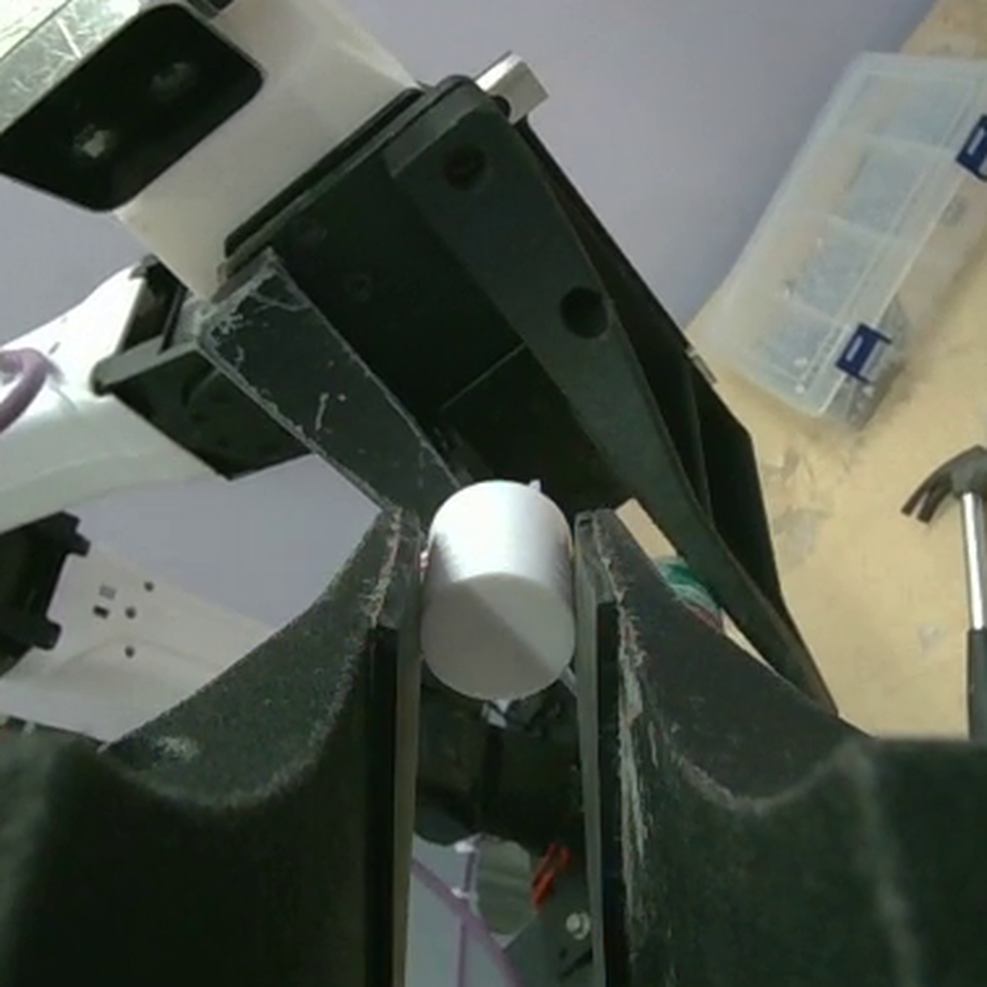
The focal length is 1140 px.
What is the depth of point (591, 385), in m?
0.202
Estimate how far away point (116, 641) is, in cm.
53.1
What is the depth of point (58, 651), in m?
0.514
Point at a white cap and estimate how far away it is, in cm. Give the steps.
Pixel: (497, 557)
Opposite edges: (500, 481), (500, 698)
Apparent size = 698 - 481 = 217 px
Physical size ≈ 2.7 cm
Depth = focal length * physical size / apparent size = 1140 * 2.7 / 217 = 14.2 cm
